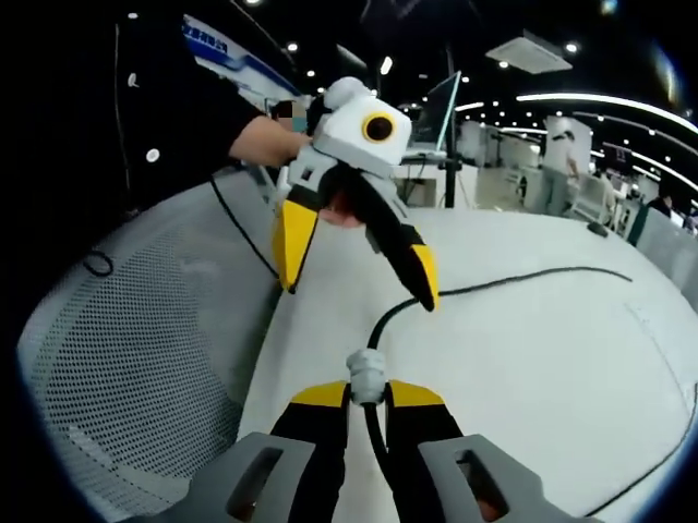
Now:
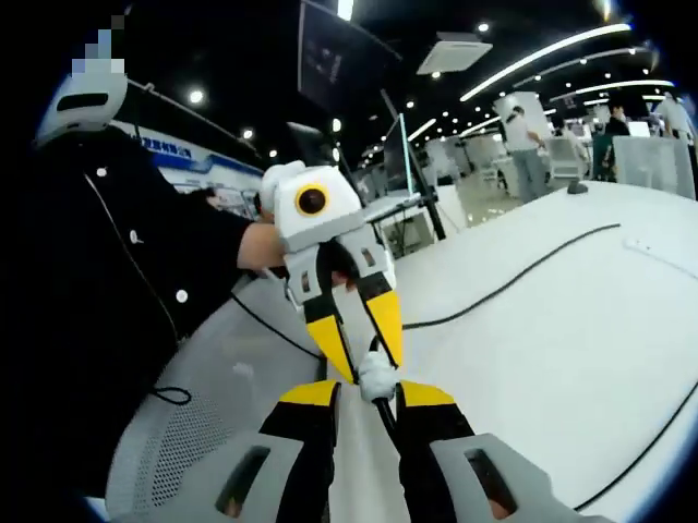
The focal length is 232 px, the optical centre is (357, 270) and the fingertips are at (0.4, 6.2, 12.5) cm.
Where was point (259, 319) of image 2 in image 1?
[231, 215]
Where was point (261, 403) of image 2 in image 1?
[206, 313]
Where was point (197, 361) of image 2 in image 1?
[144, 239]
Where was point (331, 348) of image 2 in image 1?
[292, 264]
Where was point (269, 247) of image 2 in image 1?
[273, 146]
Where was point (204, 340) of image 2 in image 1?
[160, 218]
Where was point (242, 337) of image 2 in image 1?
[207, 232]
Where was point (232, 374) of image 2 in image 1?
[183, 269]
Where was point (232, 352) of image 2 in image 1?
[190, 243]
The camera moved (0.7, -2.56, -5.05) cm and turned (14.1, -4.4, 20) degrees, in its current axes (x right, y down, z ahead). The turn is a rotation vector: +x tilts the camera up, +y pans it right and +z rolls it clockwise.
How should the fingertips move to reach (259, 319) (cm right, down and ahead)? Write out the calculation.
In image 1: (231, 215)
Lens distortion: too large to triangulate
Estimated depth: about 33.0 cm
Right of the camera: about -15.2 cm
Down from the camera: about 7.7 cm
Offset = (right, down, depth) - fingertips = (-15.2, 7.7, 33.0) - (0.4, 6.2, 12.5) = (-15.6, 1.5, 20.5) cm
Would closing now pinch that exact spot? no
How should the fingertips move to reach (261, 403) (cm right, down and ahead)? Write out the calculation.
In image 1: (206, 313)
Lens distortion: too large to triangulate
Estimated depth: about 21.9 cm
Right of the camera: about -11.1 cm
Down from the camera: about 15.5 cm
Offset = (right, down, depth) - fingertips = (-11.1, 15.5, 21.9) - (0.4, 6.2, 12.5) = (-11.5, 9.3, 9.4) cm
Would closing now pinch that exact spot? no
